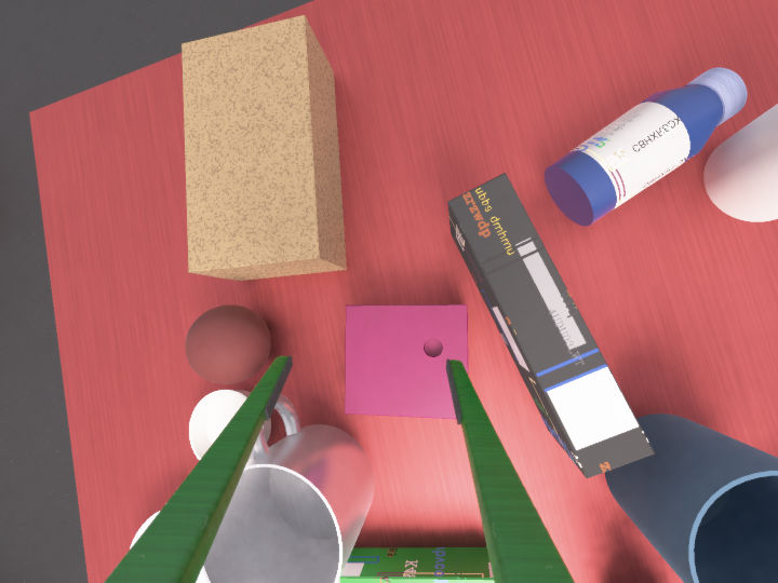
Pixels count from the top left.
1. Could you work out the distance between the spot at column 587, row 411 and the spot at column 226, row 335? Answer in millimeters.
Roughly 203 mm.
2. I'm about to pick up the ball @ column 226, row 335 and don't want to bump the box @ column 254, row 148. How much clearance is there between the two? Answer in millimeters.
Roughly 20 mm.
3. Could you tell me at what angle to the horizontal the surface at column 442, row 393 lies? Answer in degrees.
Roughly 0 degrees.
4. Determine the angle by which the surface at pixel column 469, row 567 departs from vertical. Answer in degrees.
Roughly 0 degrees.
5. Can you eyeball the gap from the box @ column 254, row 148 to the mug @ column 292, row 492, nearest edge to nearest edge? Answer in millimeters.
Roughly 78 mm.
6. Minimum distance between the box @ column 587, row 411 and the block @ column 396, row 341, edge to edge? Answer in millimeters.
Roughly 12 mm.
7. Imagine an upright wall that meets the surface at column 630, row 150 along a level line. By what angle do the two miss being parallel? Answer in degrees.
Roughly 88 degrees.
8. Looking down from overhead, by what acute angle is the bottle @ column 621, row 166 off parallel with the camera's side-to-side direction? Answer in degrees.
Roughly 34 degrees.
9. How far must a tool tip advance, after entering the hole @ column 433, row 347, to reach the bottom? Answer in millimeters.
Roughly 6 mm.
